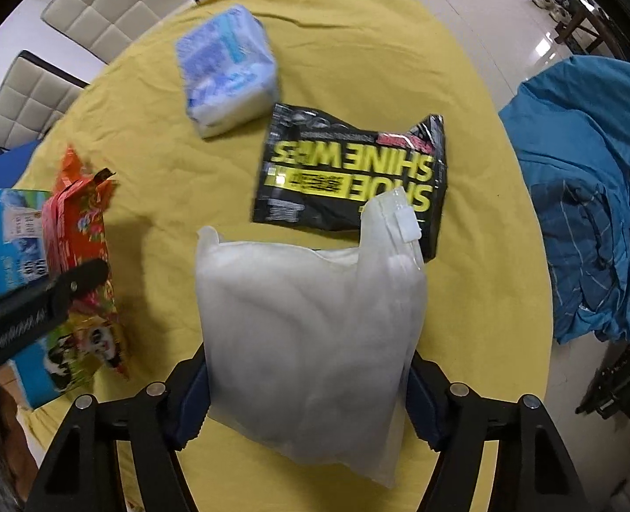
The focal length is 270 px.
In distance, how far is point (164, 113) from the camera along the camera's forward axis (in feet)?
0.59

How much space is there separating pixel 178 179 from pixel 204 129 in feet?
0.14

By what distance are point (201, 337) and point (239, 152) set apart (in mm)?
134

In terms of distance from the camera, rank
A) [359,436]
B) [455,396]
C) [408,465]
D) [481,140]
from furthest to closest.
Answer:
[408,465] → [481,140] → [359,436] → [455,396]

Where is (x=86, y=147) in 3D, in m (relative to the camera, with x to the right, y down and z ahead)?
(-0.251, -0.124, 0.201)

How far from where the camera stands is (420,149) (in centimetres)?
13.4

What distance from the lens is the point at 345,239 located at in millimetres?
156

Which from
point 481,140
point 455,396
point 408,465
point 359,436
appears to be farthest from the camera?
point 408,465

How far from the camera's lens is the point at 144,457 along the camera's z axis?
0.04m

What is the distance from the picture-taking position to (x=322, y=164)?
0.15 meters

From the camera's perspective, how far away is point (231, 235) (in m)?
0.17

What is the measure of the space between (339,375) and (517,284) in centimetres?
13.5

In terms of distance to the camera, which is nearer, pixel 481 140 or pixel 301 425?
pixel 301 425

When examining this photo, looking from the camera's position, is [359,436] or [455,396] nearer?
[455,396]

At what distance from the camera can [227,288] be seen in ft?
0.29

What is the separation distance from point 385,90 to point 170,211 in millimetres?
172

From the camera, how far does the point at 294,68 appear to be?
0.15m

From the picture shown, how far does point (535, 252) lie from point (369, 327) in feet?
0.47

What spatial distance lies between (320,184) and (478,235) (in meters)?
0.10

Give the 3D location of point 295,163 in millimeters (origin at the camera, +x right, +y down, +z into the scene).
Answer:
(-11, -56, 157)

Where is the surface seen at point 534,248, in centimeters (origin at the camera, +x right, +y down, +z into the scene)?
(14.5, -0.7, 13.5)

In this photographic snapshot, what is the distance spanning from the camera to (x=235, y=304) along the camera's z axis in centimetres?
8.9

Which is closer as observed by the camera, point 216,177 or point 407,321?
point 407,321
